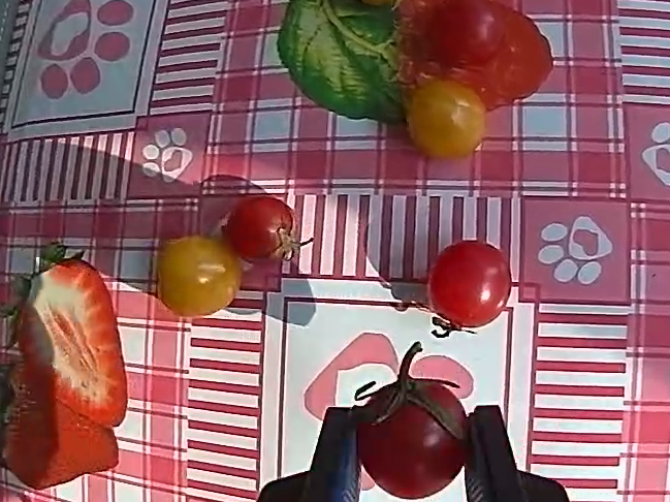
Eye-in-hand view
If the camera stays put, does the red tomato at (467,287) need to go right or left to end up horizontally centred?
left

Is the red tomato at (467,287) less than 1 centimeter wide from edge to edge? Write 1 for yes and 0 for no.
0

